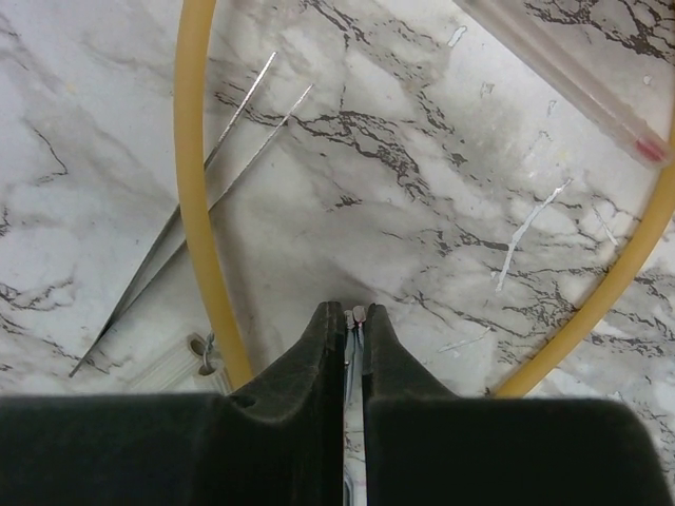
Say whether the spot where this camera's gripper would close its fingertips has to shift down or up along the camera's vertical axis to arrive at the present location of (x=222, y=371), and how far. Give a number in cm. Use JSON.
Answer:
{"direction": "down", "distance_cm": 2.1}

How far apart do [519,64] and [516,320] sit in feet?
0.275

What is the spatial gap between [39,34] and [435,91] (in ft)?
0.355

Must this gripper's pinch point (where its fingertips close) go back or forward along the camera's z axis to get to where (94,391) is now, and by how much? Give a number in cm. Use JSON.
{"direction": "forward", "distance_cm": 1.9}

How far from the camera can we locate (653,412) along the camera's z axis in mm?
170

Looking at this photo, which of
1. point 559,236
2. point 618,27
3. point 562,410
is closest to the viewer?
point 562,410

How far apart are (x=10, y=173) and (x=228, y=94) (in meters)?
0.069

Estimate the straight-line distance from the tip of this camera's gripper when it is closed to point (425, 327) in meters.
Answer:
0.026

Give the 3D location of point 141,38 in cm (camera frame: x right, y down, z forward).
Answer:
(-5.3, -5.8, 12.7)

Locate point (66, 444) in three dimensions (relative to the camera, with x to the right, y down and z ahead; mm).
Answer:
(-19, 13, 33)

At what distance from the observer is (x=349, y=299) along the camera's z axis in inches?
6.07

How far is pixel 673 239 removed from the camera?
0.476 ft

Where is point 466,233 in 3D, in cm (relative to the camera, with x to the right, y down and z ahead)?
(4.2, -0.6, 14.5)

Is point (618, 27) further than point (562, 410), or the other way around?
point (618, 27)

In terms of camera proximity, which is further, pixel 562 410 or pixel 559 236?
pixel 559 236

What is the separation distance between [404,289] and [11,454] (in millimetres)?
128

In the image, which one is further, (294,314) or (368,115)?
(294,314)

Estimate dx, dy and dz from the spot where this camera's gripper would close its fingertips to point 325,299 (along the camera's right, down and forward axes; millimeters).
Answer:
(-11, -4, 5)

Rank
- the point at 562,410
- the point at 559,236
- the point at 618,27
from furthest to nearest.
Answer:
the point at 559,236 → the point at 618,27 → the point at 562,410

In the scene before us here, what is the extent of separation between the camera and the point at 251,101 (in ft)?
0.435

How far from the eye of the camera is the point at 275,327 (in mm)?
158

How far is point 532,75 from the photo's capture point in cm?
12.8

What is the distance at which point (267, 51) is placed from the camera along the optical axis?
0.128 metres

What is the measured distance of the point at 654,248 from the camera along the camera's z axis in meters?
0.146

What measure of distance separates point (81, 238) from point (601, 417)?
6.03 inches

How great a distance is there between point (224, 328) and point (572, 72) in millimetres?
130

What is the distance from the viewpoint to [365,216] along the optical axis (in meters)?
0.144
